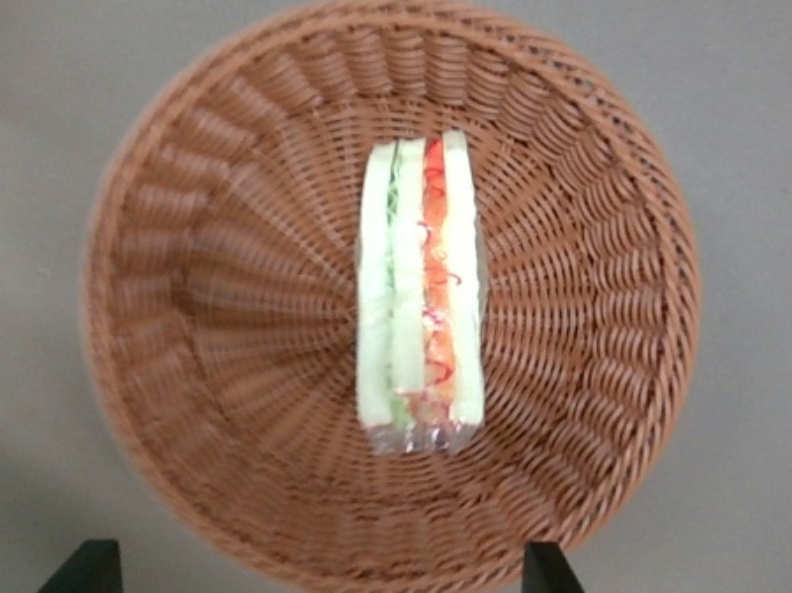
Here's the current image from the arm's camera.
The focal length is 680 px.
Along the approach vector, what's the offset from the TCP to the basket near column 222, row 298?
about 21.6cm
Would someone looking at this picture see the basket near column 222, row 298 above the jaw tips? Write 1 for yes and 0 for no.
1
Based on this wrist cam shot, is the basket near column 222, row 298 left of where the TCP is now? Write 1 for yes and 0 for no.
1
